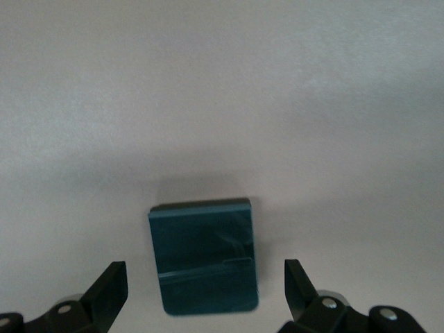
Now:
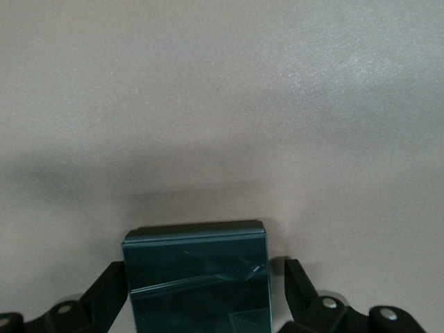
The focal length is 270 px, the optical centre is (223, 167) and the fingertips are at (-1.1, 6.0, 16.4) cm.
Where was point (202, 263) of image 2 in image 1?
[206, 230]
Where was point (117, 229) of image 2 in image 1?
[143, 206]
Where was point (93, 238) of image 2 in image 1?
[123, 214]
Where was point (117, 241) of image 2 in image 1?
[143, 215]
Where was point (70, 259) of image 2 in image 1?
[103, 231]
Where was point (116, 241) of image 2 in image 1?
[142, 215]
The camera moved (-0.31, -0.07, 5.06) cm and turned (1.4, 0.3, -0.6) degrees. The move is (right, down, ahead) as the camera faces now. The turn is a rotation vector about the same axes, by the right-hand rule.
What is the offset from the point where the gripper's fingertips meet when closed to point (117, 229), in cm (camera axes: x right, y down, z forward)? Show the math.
In image 1: (143, 206)
Lens distortion: small
Without the rotation = (143, 206) rotated by (-1.4, -0.3, 0.6) degrees = (141, 212)
Disparity in x = 141 - 117 = 24 px
Pixels from centre = 141 - 223 = -82 px
Depth = (focal length · move right - pixels from centre · move ahead) / disparity = (270 · (-0.31) - (-82) · 5.06) / 24 = (-83.7 - (-414.92)) / 24 = 331.22 / 24 = 13.8 cm
Right of the camera = (x - centre x) · depth / focal length = (117 - 223) · 13.8 / 270 = -5.4 cm
Down from the camera = (y - centre y) · depth / focal length = (229 - 167) · 13.8 / 270 = 3.2 cm
Offset = (right, down, depth) - fingertips = (-5.4, 3.2, 13.8) - (-1.1, 6.0, 16.4) = (-4.3, -2.8, -2.6) cm
Between the fingers? no
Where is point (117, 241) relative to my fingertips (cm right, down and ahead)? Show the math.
In image 1: (143, 215)
Lens distortion: small
Without the rotation = (143, 215) rotated by (-1.4, -0.3, 0.6) degrees = (141, 221)
Disparity in x = 141 - 117 = 24 px
Pixels from centre = 141 - 223 = -82 px
Depth = (focal length · move right - pixels from centre · move ahead) / disparity = (270 · (-0.31) - (-82) · 5.06) / 24 = (-83.7 - (-414.92)) / 24 = 331.22 / 24 = 13.8 cm
Right of the camera = (x - centre x) · depth / focal length = (117 - 223) · 13.8 / 270 = -5.4 cm
Down from the camera = (y - centre y) · depth / focal length = (241 - 167) · 13.8 / 270 = 3.8 cm
Offset = (right, down, depth) - fingertips = (-5.4, 3.8, 13.8) - (-1.1, 6.0, 16.4) = (-4.3, -2.2, -2.6) cm
Between the fingers? no
